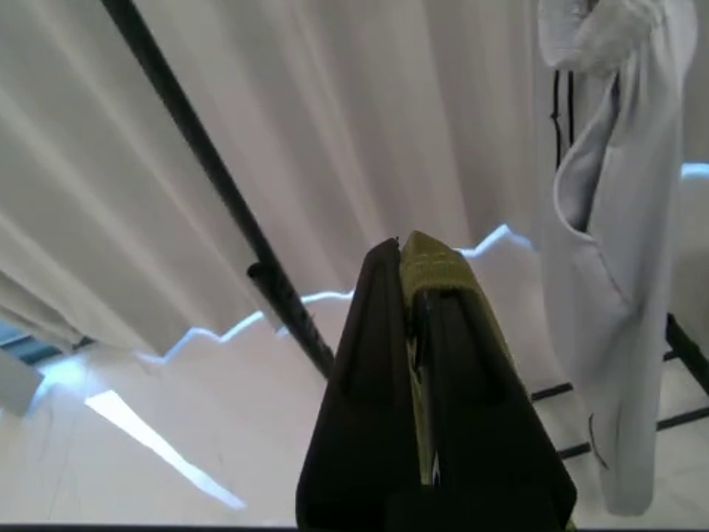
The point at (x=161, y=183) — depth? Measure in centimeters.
115

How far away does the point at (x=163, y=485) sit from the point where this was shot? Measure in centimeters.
127

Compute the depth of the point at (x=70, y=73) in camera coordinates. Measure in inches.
38

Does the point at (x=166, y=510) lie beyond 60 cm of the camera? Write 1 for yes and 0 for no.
1

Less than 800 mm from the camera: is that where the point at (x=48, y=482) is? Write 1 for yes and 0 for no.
0

